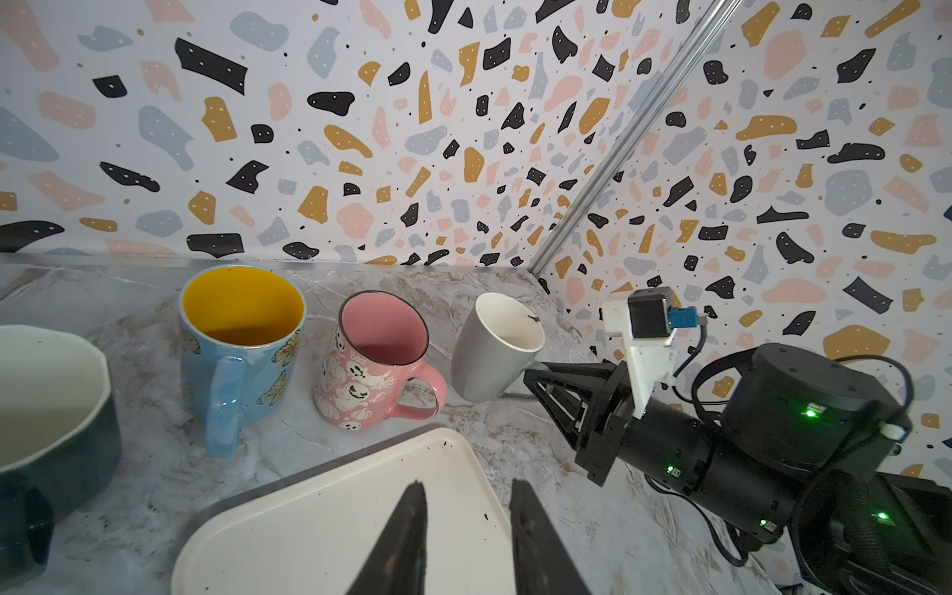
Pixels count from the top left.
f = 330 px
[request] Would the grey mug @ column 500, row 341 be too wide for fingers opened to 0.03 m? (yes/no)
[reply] Yes
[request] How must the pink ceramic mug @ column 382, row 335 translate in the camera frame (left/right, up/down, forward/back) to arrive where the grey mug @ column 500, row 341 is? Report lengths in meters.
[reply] 0.123 m to the right, 0.002 m down, 0.044 m back
